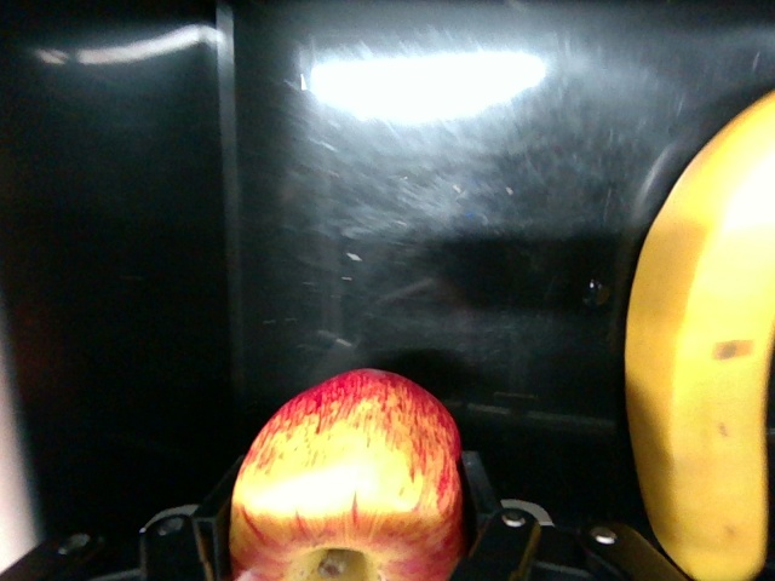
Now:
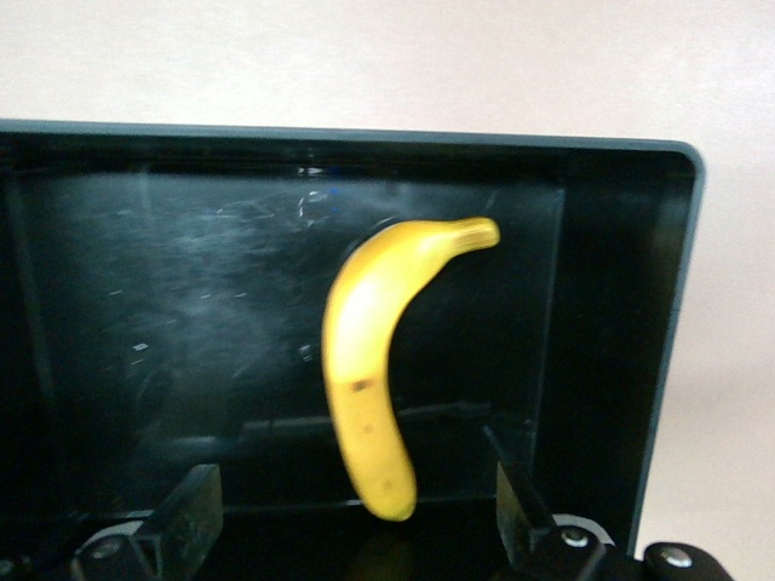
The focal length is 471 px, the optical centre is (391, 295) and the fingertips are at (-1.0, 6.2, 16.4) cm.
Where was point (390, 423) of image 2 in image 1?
[757, 430]
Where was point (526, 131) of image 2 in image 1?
out of view
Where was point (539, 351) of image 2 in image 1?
out of view
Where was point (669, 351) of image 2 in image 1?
out of view
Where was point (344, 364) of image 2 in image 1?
[712, 305]
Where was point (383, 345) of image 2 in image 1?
out of view
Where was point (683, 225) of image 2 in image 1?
out of view
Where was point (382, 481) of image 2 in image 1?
[720, 522]
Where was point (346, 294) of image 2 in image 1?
[737, 176]
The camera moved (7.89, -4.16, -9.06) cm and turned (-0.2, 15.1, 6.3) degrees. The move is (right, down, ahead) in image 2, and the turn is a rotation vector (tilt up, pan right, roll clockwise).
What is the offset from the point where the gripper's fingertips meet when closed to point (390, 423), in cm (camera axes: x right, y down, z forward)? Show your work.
Match in image 1: (757, 430)
Lens distortion: small
Corrected for the turn = (757, 430) rotated by (0.2, -15.1, -6.3) degrees = (598, 380)
Parallax in x = 598 - 390 = 208 px
Pixels from centre = 598 - 391 = 207 px
Depth = (focal length * move right - pixels from centre * move ahead) / parallax = (471 * 7.89 - 207 * (-9.06)) / 208 = (3716.19 - (-1875.42)) / 208 = 5591.61 / 208 = 26.9 cm
Right of the camera = (x - centre x) * depth / focal length = (390 - 391) * 26.9 / 471 = -0.1 cm
Down from the camera = (y - centre y) * depth / focal length = (423 - 295) * 26.9 / 471 = 7.3 cm
From the fingertips = (right, down, depth) - fingertips = (-0.1, 7.3, 26.9) - (-1.0, 6.2, 16.4) = (0.9, 1.1, 10.5) cm
Would closing now pinch that exact spot? no
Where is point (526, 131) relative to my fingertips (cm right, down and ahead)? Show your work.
Match in image 1: out of view, so can't triangulate
Depth by eye ≈ 26.5 cm
Right of the camera = (x - centre x) * depth / focal length = (526 - 391) * 26.5 / 471 = 7.6 cm
Down from the camera = (y - centre y) * depth / focal length = (131 - 295) * 26.5 / 471 = -9.2 cm
From the fingertips = (right, down, depth) - fingertips = (7.6, -9.2, 26.5) - (-1.0, 6.2, 16.4) = (8.6, -15.4, 10.1) cm
Would closing now pinch that exact spot? no
